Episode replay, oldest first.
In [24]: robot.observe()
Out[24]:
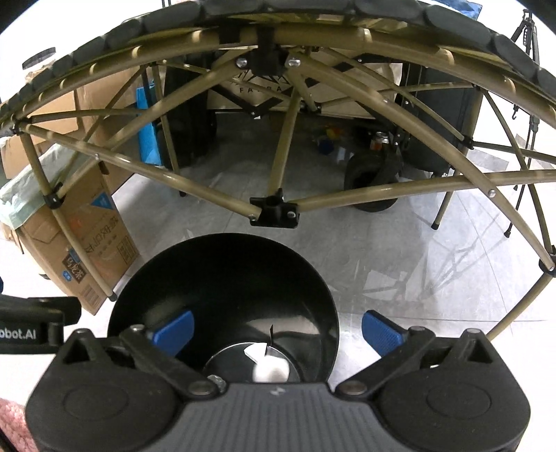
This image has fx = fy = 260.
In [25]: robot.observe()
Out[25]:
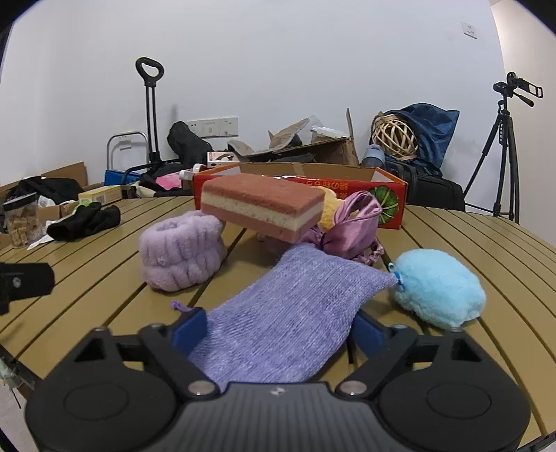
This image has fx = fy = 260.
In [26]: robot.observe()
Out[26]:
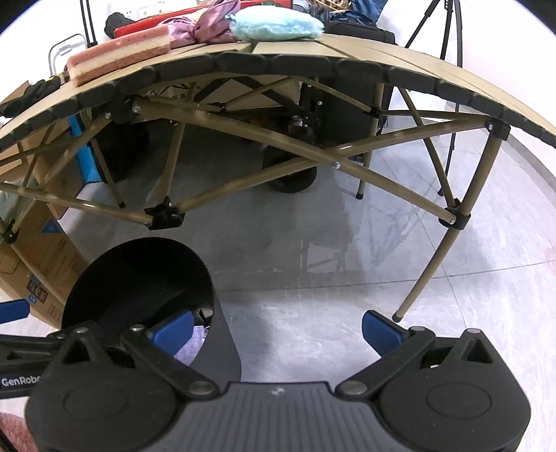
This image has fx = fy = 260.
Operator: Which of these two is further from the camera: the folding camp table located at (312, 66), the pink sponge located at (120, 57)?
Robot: The pink sponge.
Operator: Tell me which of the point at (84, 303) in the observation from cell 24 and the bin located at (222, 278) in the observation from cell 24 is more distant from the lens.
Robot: The point at (84, 303) in the observation from cell 24.
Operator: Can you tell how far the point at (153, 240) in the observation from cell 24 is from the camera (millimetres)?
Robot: 680 millimeters.
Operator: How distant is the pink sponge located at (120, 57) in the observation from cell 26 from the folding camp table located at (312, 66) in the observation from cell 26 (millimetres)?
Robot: 186 millimeters.
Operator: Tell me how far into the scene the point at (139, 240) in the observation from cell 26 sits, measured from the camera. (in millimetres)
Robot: 320 millimeters.
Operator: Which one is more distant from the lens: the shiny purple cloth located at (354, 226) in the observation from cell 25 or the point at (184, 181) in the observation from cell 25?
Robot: The point at (184, 181) in the observation from cell 25.
